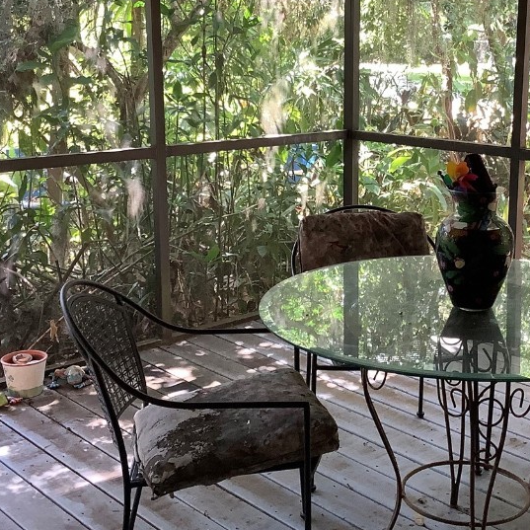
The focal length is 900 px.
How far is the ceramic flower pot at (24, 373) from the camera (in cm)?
371.8
